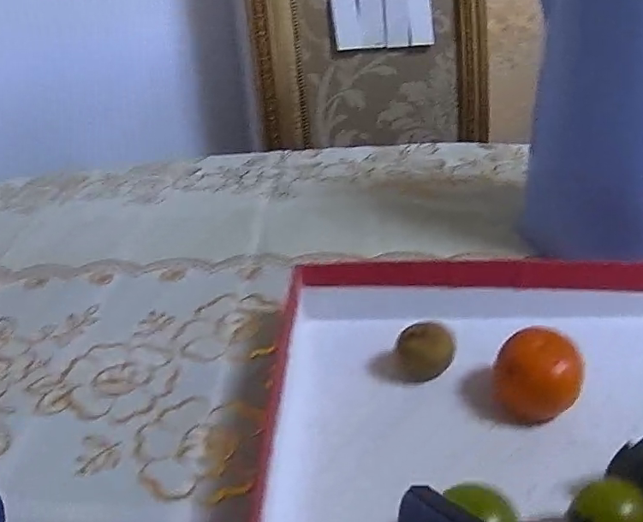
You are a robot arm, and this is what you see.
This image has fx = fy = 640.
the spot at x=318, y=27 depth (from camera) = 958 mm
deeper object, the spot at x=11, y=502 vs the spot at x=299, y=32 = The spot at x=299, y=32
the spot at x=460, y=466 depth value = 259 mm
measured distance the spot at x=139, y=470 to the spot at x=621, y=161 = 340 mm
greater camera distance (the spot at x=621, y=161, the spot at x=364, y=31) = The spot at x=364, y=31
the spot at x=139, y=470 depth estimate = 263 mm
